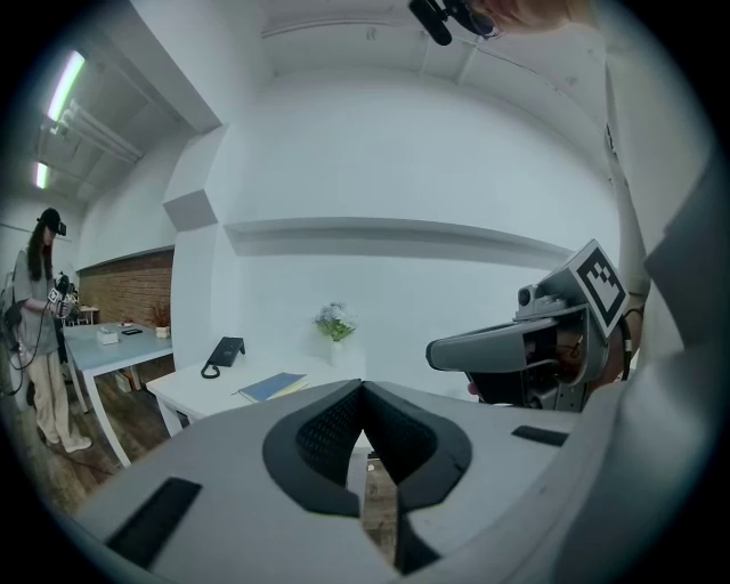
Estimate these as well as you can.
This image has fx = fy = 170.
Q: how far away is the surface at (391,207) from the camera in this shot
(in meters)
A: 0.770 m
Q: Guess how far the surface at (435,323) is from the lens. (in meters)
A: 0.931 m
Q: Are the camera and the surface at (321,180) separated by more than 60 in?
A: No
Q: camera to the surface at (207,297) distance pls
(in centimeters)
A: 70.8 cm
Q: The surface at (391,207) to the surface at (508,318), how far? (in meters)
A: 1.028 m
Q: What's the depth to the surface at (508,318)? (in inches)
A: 37.4 in
